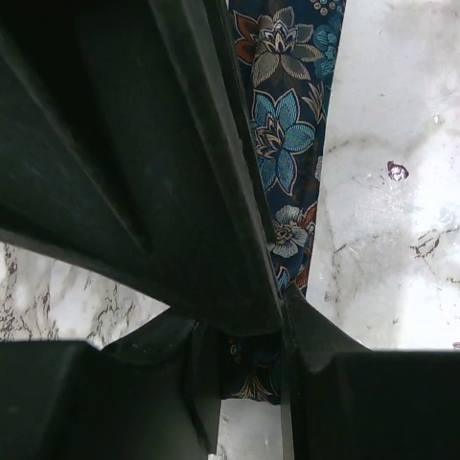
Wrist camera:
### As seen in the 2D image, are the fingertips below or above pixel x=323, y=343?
Above.

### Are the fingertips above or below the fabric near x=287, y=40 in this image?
Below.

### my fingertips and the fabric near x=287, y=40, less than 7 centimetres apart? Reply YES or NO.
NO.

